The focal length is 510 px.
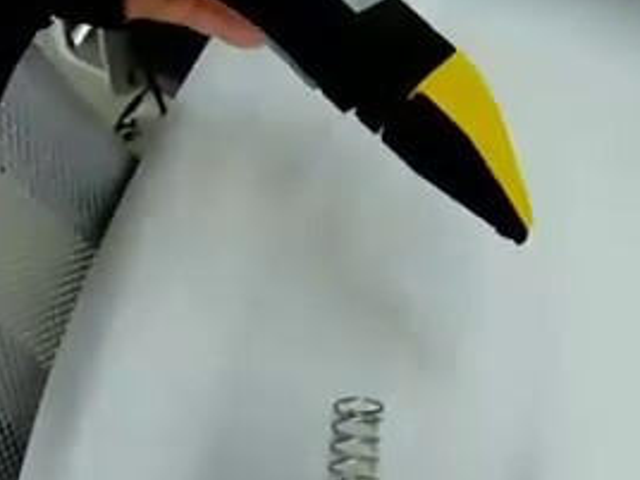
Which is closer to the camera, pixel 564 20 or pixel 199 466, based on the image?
pixel 199 466

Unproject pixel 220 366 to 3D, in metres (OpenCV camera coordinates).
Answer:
(-0.033, 0.042, 0.163)

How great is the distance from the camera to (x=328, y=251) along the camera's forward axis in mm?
187

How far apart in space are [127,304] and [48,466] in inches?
2.62

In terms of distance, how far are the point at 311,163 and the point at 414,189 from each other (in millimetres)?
44

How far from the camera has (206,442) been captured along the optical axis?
0.148 metres

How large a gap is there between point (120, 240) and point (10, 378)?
0.076 meters

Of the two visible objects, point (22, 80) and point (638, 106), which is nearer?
point (22, 80)

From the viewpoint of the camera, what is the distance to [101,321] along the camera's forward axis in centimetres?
17.4

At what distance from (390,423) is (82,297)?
0.408 ft

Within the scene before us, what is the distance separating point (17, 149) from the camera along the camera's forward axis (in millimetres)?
175

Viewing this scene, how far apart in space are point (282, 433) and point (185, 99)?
169mm

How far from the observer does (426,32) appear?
0.115m

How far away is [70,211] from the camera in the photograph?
19.7 cm

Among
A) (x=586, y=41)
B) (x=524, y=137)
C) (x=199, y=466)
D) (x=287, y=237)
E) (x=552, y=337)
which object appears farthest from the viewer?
(x=586, y=41)

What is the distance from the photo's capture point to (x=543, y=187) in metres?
0.203

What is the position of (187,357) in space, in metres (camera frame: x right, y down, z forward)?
(-0.045, 0.039, 0.165)

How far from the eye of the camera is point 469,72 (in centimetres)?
11.5

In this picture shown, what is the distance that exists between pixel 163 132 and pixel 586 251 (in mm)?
193

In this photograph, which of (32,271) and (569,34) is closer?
(32,271)

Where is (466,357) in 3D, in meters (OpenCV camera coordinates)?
(0.050, 0.038, 0.162)

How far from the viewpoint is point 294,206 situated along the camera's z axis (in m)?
0.199

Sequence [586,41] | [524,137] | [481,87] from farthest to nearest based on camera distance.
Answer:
[586,41] → [524,137] → [481,87]
